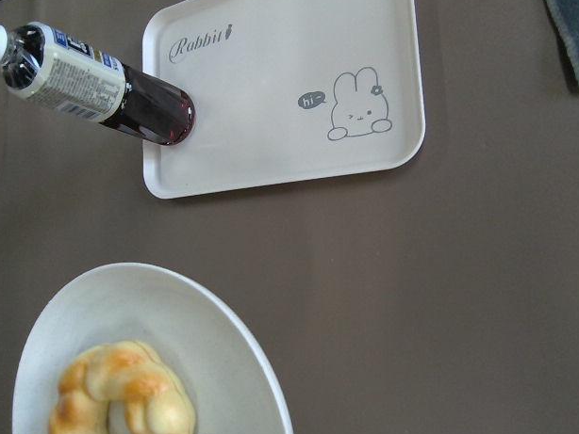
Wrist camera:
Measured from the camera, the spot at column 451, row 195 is 354 mm away.
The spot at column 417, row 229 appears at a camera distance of 364 mm.
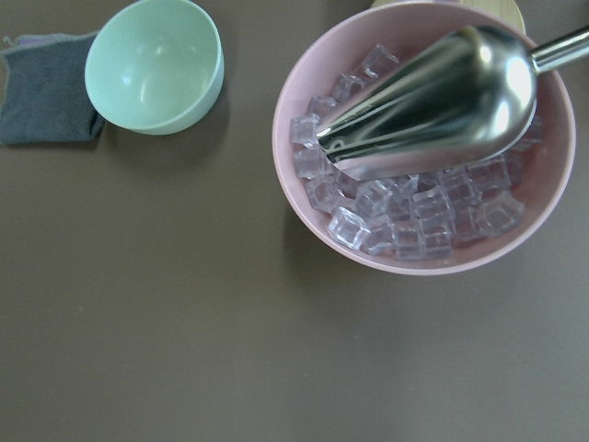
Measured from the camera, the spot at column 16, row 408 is 402 mm away.
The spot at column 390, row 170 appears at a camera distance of 315 mm.
